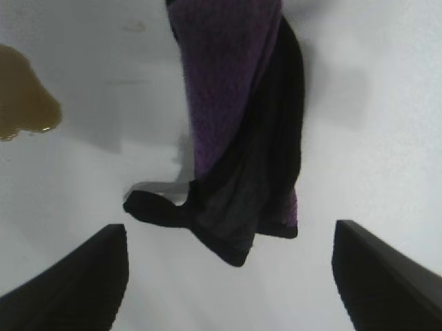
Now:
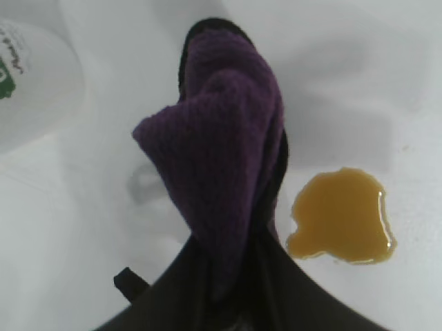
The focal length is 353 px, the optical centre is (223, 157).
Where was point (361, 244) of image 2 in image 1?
[39, 120]
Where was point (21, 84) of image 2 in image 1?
out of view
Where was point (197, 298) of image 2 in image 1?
on the gripper
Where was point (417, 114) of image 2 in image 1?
out of view
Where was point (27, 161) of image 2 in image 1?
out of view
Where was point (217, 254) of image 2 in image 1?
moved
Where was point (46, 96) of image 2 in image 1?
out of view
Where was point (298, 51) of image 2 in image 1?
out of view
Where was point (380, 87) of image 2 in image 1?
out of view
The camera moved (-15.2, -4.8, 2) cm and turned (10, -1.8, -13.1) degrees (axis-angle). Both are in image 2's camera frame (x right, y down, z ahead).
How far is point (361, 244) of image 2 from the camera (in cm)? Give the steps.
In image 1: (39, 120)
Lens distortion: small
Without the rotation = (39, 120) rotated by (-10, 1.8, 13.1) degrees = (61, 143)
Parallax in x = 61 − 361 = -300 px
Pixels from centre = 61 − 223 = -162 px
Depth = (focal length × move right − pixels from centre × move ahead) / parallax = (353 × (-15.2) − (-162) × 2) / (-300) = (-5365.6 − (-324)) / (-300) = -5041.6 / (-300) = 16.8 cm
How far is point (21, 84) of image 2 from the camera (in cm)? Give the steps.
In image 1: out of view, so can't triangulate
Depth ≈ 19.9 cm
